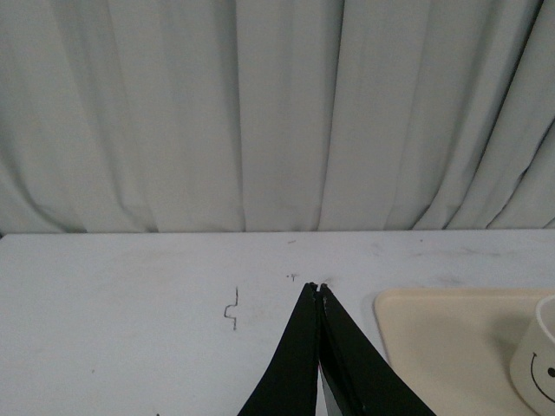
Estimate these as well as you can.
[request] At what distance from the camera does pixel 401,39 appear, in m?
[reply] 0.387 m
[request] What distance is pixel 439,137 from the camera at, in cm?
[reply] 46.9 cm
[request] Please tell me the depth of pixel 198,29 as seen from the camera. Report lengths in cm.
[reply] 38.3 cm
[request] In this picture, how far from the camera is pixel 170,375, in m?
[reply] 0.352 m
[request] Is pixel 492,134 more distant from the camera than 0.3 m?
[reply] yes
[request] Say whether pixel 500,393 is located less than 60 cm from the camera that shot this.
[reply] yes
